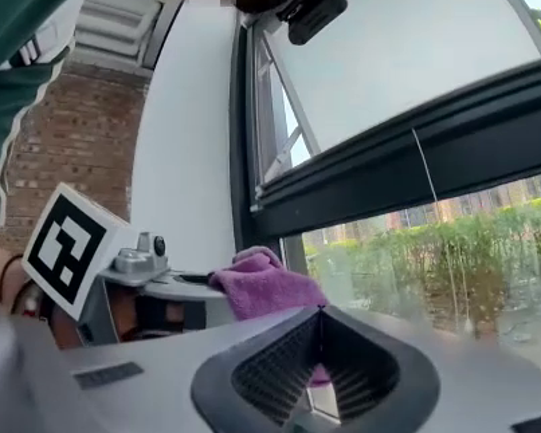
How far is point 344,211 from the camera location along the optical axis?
32.0cm

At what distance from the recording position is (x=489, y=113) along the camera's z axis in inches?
5.09

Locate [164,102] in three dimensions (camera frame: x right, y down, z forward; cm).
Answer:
(-29.1, -28.8, 48.7)

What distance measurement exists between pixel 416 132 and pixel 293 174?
24.8 cm

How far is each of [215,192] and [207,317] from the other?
441 millimetres

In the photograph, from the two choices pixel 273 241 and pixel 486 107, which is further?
pixel 273 241

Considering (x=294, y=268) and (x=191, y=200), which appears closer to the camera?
(x=191, y=200)

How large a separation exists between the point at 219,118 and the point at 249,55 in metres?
0.28

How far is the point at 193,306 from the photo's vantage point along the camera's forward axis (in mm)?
124

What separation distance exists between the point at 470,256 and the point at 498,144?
222mm

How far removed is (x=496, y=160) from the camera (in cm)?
13.6

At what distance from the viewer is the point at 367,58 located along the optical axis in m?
0.46

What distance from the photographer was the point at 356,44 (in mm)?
471

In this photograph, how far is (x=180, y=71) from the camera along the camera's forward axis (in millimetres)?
523

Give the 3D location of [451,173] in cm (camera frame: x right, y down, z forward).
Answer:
(21.9, -5.2, 18.2)

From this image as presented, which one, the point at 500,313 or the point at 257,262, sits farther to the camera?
the point at 500,313

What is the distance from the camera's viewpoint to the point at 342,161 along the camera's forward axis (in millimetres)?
308

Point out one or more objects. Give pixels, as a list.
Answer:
- cloth [267,287]
